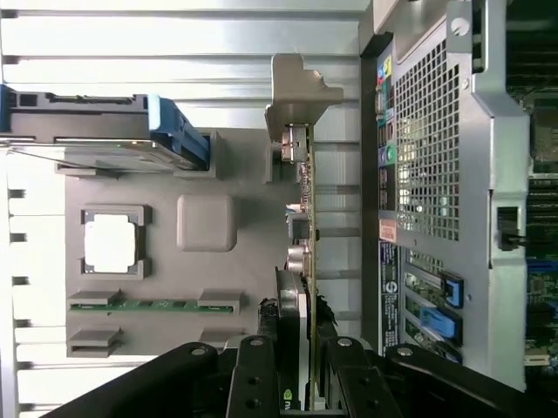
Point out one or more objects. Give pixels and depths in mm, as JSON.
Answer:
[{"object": "tray", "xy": [248, 253], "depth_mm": 315}]

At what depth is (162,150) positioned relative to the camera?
0.182 metres

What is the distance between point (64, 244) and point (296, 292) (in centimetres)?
26.9

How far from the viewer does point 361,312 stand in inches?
12.32

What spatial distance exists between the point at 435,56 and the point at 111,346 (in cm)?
32.9

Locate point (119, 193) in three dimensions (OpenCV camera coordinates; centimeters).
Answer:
(-14.3, -1.7, 30.6)

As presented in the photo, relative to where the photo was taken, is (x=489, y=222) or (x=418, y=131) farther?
(x=418, y=131)

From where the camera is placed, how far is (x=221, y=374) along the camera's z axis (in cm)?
9.6

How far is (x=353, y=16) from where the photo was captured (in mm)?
312

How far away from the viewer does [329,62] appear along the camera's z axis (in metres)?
0.314

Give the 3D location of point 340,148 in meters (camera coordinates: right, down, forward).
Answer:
(0.058, -0.060, 0.319)

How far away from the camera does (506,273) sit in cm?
15.4

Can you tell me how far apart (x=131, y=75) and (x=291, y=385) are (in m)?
0.298

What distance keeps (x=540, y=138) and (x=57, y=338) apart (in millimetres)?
477

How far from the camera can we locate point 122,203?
306 millimetres

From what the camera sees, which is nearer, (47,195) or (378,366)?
(378,366)

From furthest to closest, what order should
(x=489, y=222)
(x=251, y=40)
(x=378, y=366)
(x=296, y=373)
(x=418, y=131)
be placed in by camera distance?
(x=251, y=40), (x=418, y=131), (x=489, y=222), (x=296, y=373), (x=378, y=366)

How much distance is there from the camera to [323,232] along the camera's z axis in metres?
0.321
